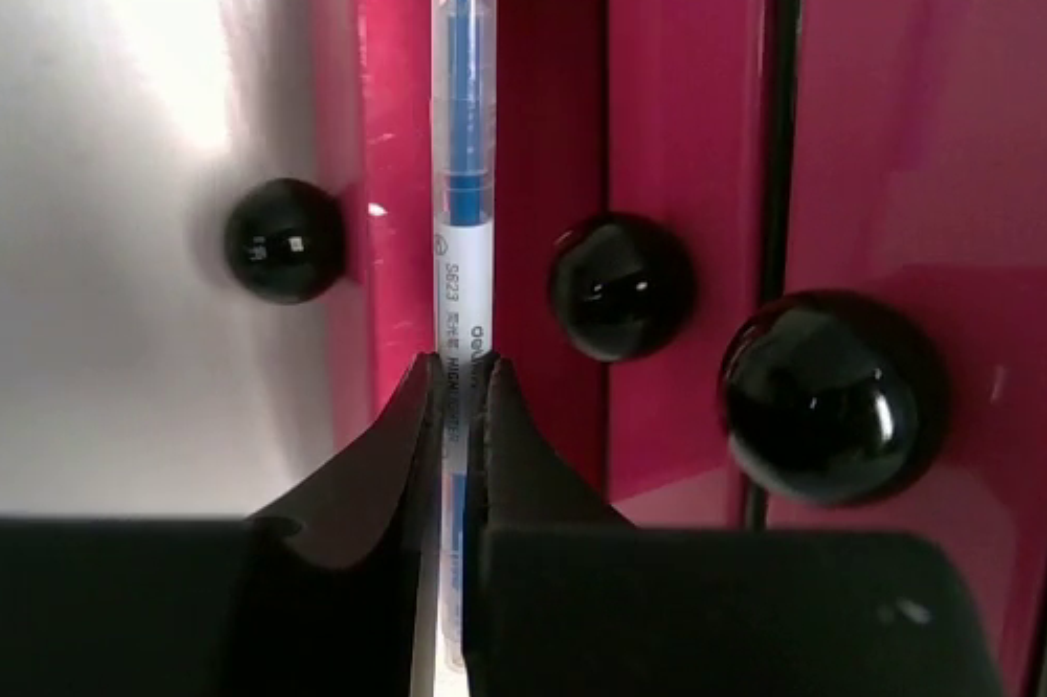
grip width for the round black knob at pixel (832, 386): 2.9 centimeters
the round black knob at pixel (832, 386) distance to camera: 10.6 centimeters
